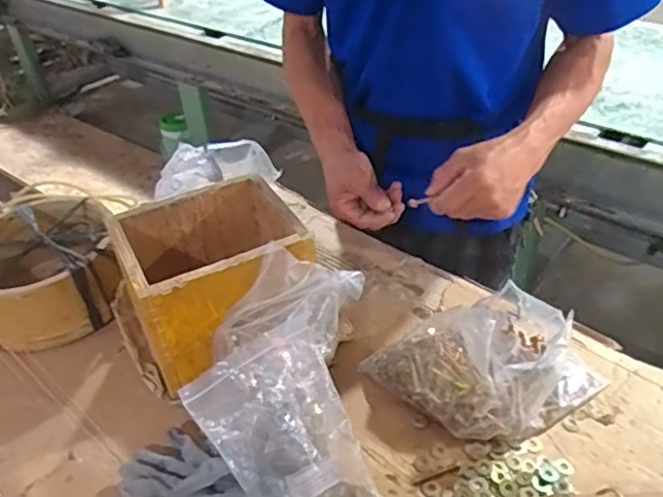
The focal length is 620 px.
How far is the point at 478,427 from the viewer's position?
2.229 ft

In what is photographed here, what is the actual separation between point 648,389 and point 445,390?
0.831 ft

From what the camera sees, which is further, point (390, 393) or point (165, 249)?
point (165, 249)

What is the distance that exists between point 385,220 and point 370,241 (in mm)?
217

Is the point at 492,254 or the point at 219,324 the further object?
the point at 492,254

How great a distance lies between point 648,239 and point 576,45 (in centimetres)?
128.5

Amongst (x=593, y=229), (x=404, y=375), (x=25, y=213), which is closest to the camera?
(x=404, y=375)

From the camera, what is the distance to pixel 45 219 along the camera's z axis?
942 mm

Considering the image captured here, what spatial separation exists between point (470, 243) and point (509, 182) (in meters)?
0.27

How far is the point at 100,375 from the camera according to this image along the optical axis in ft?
2.66

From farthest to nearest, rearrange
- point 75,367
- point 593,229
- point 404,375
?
1. point 593,229
2. point 75,367
3. point 404,375

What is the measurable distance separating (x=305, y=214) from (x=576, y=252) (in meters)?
1.40

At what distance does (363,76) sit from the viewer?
89.0 centimetres

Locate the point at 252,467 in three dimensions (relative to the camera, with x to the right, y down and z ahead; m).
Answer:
(-0.081, 0.223, 0.628)

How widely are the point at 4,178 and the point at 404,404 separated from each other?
218.1 centimetres

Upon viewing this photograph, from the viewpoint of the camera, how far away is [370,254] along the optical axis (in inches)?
38.51

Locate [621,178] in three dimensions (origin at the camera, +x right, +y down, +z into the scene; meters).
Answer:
(0.727, -0.175, 1.530)

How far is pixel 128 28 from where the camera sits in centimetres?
263.3

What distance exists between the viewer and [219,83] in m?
2.50

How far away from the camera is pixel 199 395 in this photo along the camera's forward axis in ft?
2.07

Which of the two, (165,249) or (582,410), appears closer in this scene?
(582,410)

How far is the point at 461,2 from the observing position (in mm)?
781

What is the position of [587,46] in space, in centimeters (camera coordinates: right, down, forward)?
(34.4, -27.1, 82.1)
